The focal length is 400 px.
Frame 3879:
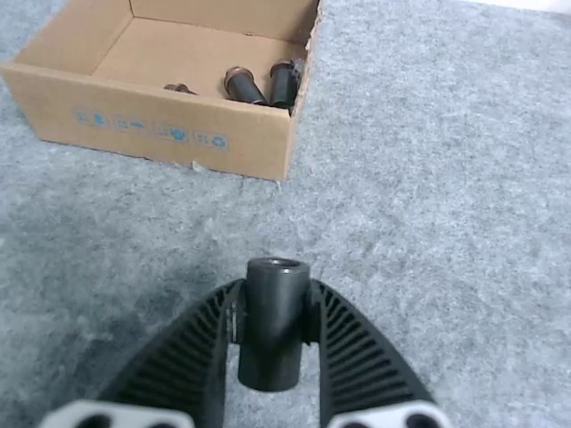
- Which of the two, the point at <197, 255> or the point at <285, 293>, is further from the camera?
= point at <197, 255>
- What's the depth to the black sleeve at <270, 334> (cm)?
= 12
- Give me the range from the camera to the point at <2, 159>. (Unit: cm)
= 23
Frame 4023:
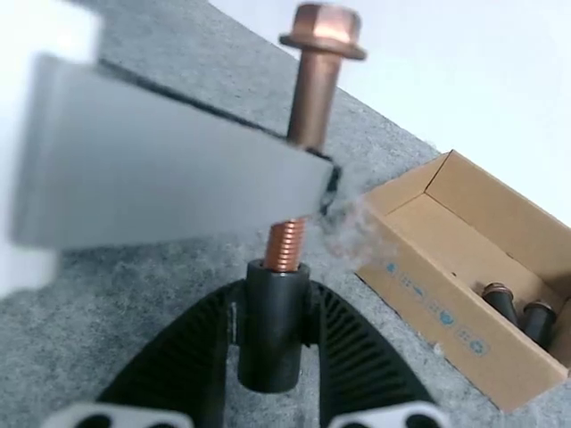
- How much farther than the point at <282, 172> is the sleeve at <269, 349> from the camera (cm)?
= 3
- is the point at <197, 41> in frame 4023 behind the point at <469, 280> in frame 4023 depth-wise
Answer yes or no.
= yes
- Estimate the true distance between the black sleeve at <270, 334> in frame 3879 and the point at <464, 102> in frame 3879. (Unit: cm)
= 24
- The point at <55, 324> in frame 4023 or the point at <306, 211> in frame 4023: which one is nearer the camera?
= point at <306, 211> in frame 4023
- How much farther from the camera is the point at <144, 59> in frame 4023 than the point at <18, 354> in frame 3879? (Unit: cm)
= 25
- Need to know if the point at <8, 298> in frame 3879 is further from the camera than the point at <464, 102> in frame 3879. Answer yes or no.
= no
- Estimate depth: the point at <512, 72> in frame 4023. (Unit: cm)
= 39
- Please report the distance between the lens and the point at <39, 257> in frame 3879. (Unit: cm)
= 20
